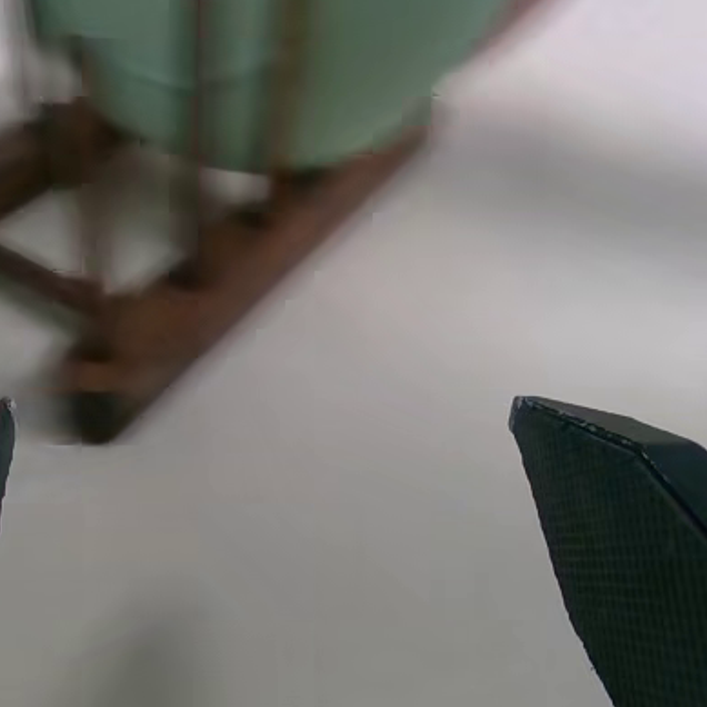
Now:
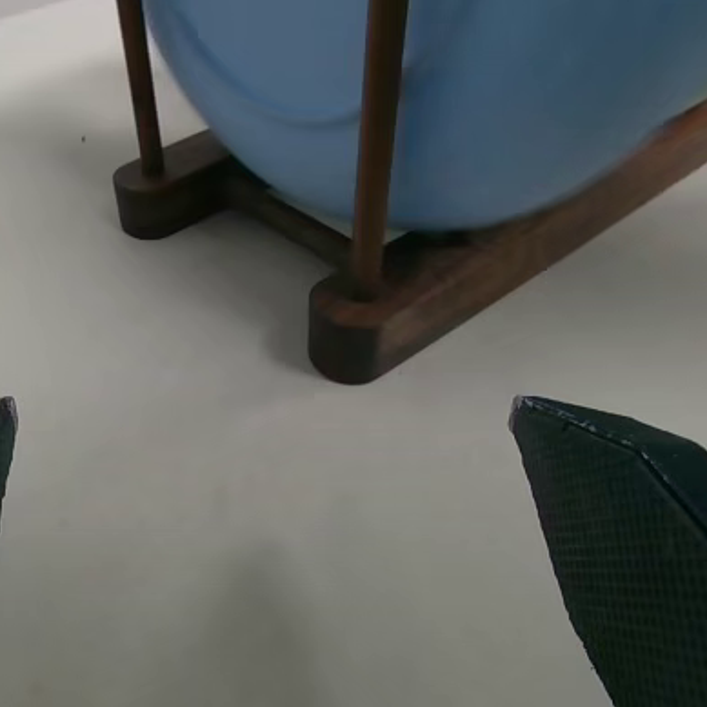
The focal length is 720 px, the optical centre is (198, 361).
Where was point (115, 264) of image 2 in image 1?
out of view
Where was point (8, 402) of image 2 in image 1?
on the gripper
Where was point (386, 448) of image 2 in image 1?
[140, 508]
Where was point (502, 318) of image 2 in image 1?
[236, 354]
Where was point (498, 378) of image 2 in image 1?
[238, 417]
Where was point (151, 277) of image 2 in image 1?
out of view
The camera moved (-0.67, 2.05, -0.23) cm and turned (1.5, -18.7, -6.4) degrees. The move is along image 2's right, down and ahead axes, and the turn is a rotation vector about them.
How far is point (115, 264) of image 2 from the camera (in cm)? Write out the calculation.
Match in image 1: out of view, so can't triangulate
Estimated depth: about 23.7 cm
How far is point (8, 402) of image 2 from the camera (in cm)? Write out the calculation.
Match in image 1: it moves with the camera, so can't triangulate
Estimated depth: about 10.0 cm
